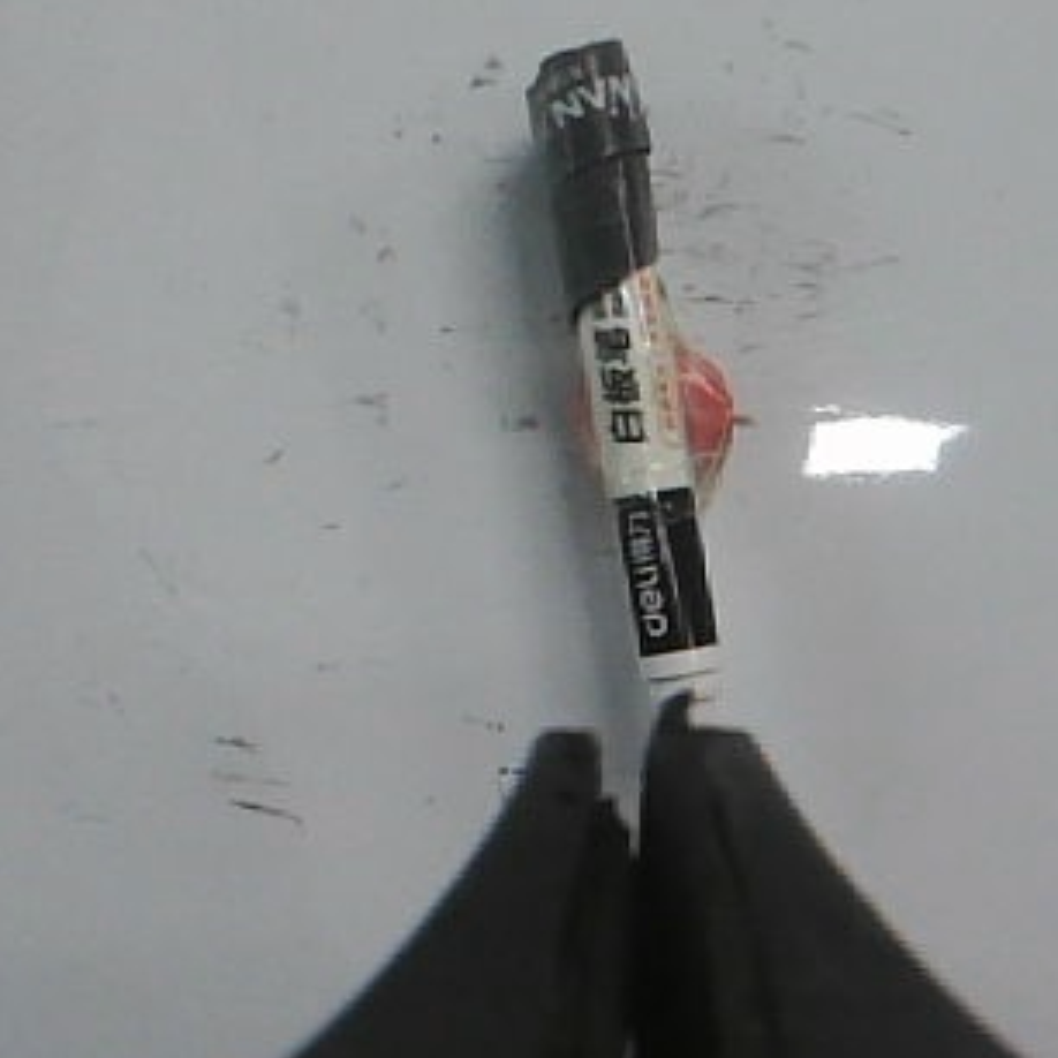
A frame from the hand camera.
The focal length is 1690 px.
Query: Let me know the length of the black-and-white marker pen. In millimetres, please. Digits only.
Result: 113
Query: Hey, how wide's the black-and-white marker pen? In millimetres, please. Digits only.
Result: 16
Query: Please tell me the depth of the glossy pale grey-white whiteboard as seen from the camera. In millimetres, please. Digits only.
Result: 319
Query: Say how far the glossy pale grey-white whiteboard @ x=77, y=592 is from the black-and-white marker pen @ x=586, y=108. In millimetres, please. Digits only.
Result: 131
